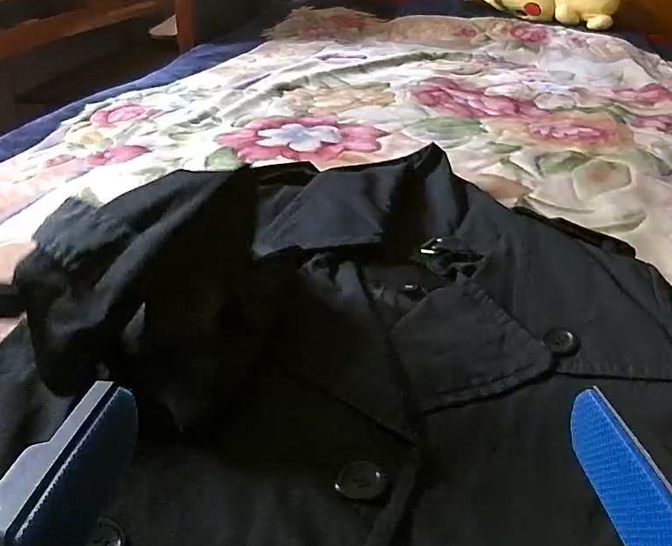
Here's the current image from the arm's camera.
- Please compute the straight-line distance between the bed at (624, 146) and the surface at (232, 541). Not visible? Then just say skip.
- It comes to 68.3 cm.
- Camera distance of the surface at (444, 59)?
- About 111.5 cm from the camera.
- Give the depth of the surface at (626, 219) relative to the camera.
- I'd estimate 48.0 cm.
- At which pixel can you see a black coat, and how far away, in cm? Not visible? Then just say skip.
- (447, 472), 25.4 cm
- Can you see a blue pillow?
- No
